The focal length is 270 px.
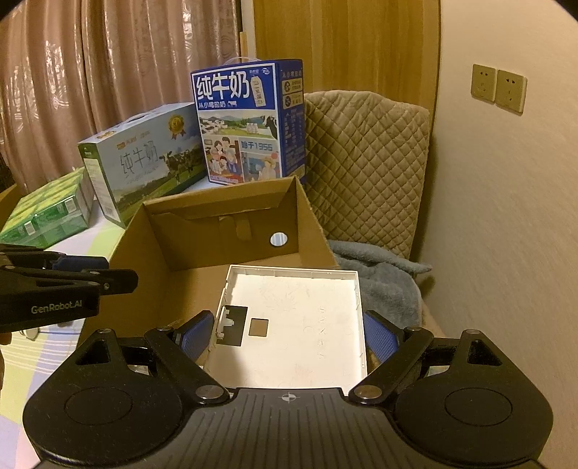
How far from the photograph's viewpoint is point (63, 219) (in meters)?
0.463

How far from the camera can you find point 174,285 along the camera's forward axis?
375 mm

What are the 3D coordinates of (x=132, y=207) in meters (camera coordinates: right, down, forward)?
(-0.329, -0.090, 0.496)

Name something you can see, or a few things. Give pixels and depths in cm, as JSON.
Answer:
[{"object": "cardboard box", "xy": [310, 220], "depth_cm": 28.1}, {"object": "white tray", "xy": [300, 324], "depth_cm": 14.4}]

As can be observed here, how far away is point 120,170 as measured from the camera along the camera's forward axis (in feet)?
1.450

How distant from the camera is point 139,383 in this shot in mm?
54

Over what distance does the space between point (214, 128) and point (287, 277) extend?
19.03 inches

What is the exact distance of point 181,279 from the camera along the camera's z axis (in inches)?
15.16

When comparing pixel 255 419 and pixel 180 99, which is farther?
pixel 180 99

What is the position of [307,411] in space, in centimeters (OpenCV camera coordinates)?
(0.4, 3.5, 5.2)

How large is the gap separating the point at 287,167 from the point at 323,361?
441 mm

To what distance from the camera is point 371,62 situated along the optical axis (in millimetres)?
530

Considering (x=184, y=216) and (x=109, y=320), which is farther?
(x=184, y=216)

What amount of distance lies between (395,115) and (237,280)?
616 mm

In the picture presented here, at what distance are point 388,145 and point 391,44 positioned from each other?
0.280 m

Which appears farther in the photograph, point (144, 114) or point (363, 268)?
point (363, 268)

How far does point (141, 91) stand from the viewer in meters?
1.122

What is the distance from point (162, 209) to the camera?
0.328 meters
